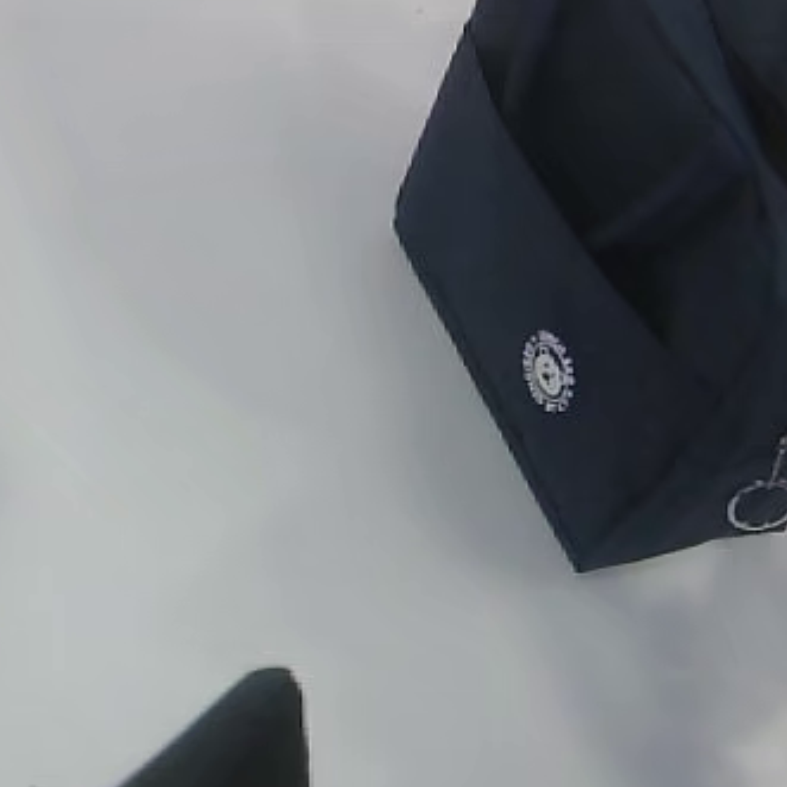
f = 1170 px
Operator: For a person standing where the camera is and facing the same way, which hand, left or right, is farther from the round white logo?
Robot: left
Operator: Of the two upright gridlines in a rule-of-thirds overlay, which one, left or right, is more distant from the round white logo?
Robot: left
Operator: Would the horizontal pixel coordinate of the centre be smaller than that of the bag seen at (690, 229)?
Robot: yes
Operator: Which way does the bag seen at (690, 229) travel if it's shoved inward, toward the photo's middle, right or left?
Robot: left
